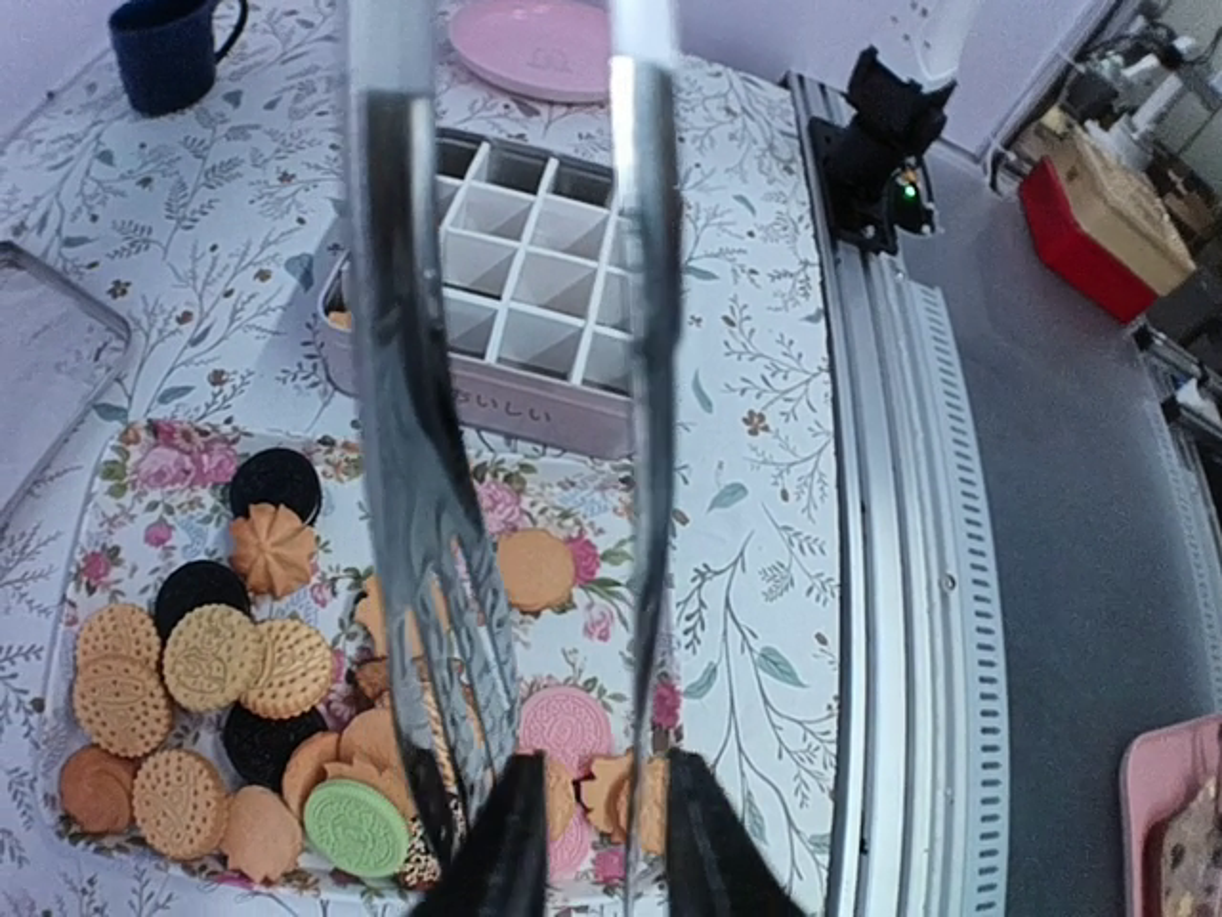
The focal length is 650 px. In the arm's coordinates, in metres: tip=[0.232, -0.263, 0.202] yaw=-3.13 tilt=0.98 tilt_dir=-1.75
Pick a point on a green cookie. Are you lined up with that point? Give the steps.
Green cookie: pixel (354, 826)
Where the gripper would land if lowered straight down: (492, 778)
Error right in the image ~ -0.056 m
Error up in the image ~ -0.023 m
Image right, in the arm's axes = (cos(yaw), sin(yaw)) = (cos(-3.13), sin(-3.13)) = (-1.000, -0.012)
Image up, in the arm's axes = (-sin(yaw), cos(yaw)) = (0.012, -1.000)
Move = error right * image right + error up * image up = -0.056 * (-1.000, -0.012) + (-0.023) * (0.012, -1.000) = (0.056, 0.024) m
Target = tip + move = (0.232, -0.263) + (0.056, 0.024) = (0.288, -0.239) m
Distance to move = sqrt(0.056**2 + 0.024**2) = 0.061 m
Lined up (within 0.02 m)? 0.061 >= 0.02, so no
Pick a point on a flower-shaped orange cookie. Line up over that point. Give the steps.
Flower-shaped orange cookie: pixel (273, 543)
Where the gripper would land if lowered straight down: (492, 778)
Error right in the image ~ -0.106 m
Error up in the image ~ 0.092 m
Image right, in the arm's axes = (cos(yaw), sin(yaw)) = (cos(-3.13), sin(-3.13)) = (-1.000, -0.012)
Image up, in the arm's axes = (-sin(yaw), cos(yaw)) = (0.012, -1.000)
Move = error right * image right + error up * image up = -0.106 * (-1.000, -0.012) + 0.092 * (0.012, -1.000) = (0.107, -0.091) m
Target = tip + move = (0.232, -0.263) + (0.107, -0.091) = (0.339, -0.354) m
Distance to move = sqrt(0.107**2 + (-0.091)**2) = 0.140 m
Lined up before moving (within 0.02 m)? 0.140 >= 0.02, so no
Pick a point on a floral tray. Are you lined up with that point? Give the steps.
Floral tray: pixel (155, 511)
Where the gripper would land if lowered straight down: (492, 778)
Error right in the image ~ -0.180 m
Error up in the image ~ 0.106 m
Image right, in the arm's axes = (cos(yaw), sin(yaw)) = (cos(-3.13), sin(-3.13)) = (-1.000, -0.012)
Image up, in the arm's axes = (-sin(yaw), cos(yaw)) = (0.012, -1.000)
Move = error right * image right + error up * image up = -0.180 * (-1.000, -0.012) + 0.106 * (0.012, -1.000) = (0.181, -0.104) m
Target = tip + move = (0.232, -0.263) + (0.181, -0.104) = (0.413, -0.367) m
Distance to move = sqrt(0.181**2 + (-0.104)**2) = 0.209 m
Lined up (within 0.02 m)? 0.209 >= 0.02, so no
